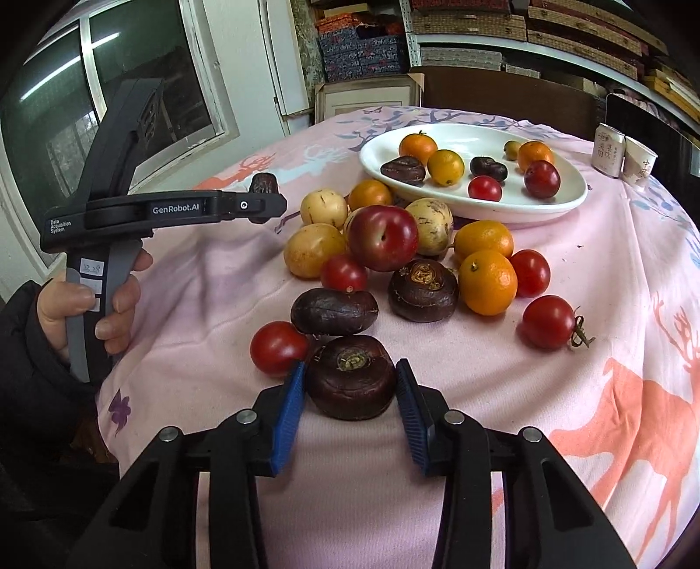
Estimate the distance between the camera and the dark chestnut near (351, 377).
The camera's distance to the dark chestnut near (351, 377) comes out to 11.1 centimetres.
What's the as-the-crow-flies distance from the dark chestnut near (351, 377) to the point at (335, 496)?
The vector from the dark chestnut near (351, 377) to the point at (335, 496) has a length of 5.3 centimetres.
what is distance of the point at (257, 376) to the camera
The camera is separated from the point at (257, 376) by 13.8 centimetres.
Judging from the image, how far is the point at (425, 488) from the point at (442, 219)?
The Euclidean distance from the point at (425, 488) to the point at (442, 219) measures 15.4 centimetres.
